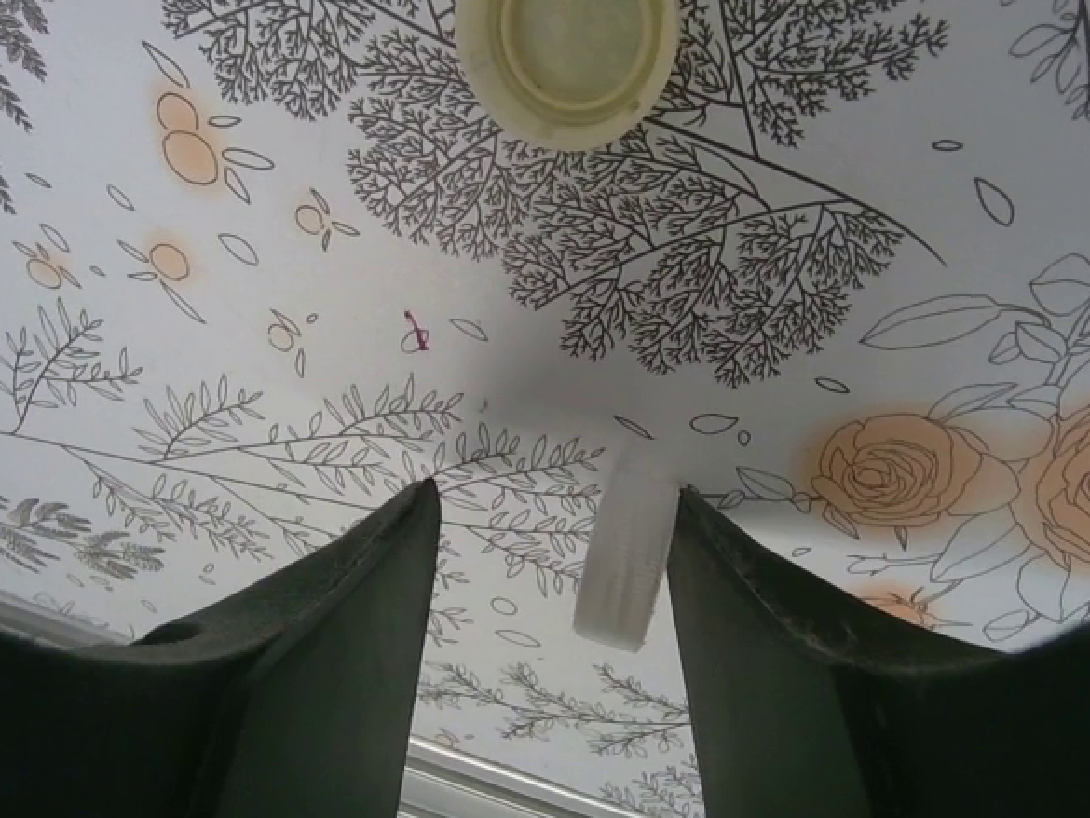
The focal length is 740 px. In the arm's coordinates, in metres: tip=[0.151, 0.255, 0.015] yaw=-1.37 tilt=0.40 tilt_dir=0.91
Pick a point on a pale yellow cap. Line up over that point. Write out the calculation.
Pale yellow cap: at (567, 43)
Spot straight below the gripper: (556, 481)
Offset right in the picture ≈ 0.003 m
Offset up in the picture ≈ 0.083 m
Picture right, in the arm's axes = (cos(yaw), sin(yaw)) = (cos(-1.37), sin(-1.37)) = (0.199, -0.980)
Picture up, in the arm's axes = (-sin(yaw), cos(yaw)) = (0.980, 0.199)
Move = offset right * picture right + offset up * picture up = 0.003 * (0.199, -0.980) + 0.083 * (0.980, 0.199) = (0.082, 0.014) m
Goal = tip + move = (0.151, 0.255) + (0.082, 0.014) = (0.233, 0.269) m
Length of the move = sqrt(0.082^2 + 0.014^2) = 0.083 m
Lined up already (within 0.02 m)? 0.083 >= 0.02, so no
